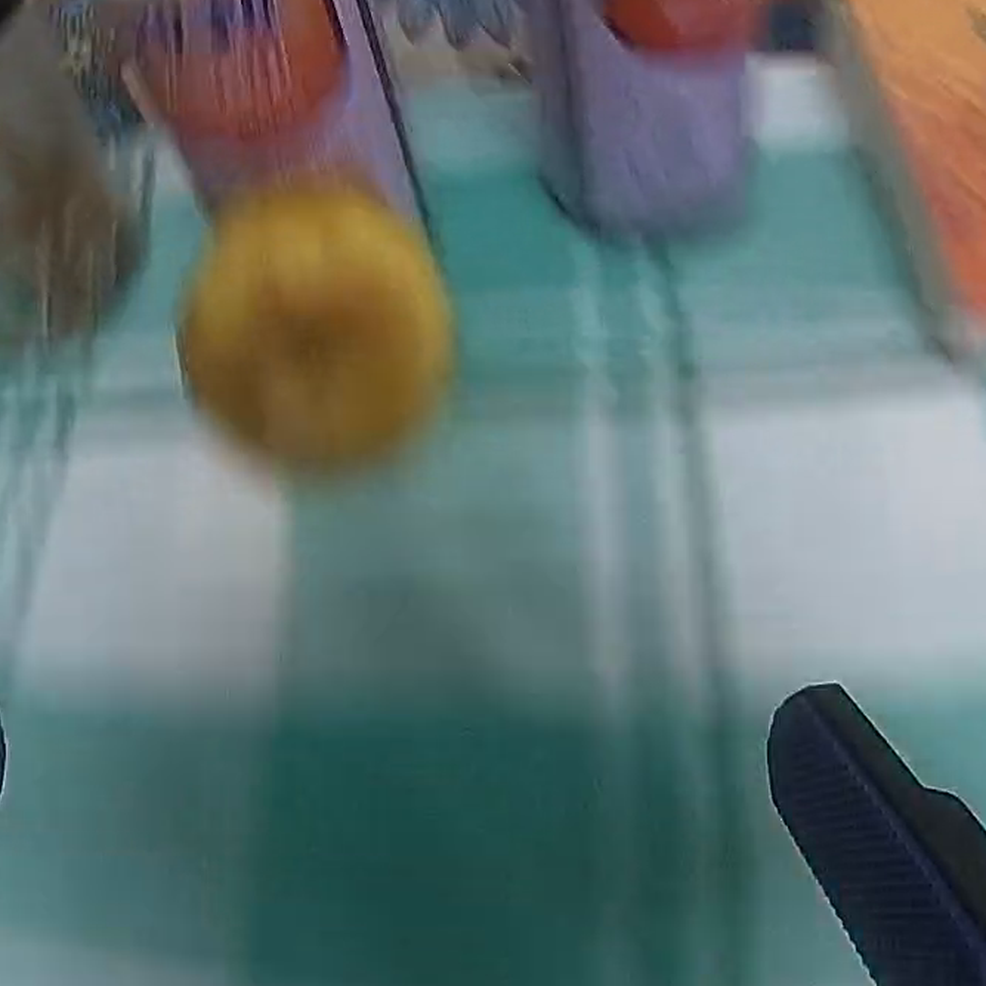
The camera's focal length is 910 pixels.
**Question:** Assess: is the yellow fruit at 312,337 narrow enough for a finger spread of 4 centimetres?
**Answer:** nope

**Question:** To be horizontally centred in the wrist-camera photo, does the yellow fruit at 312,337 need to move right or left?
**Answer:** right

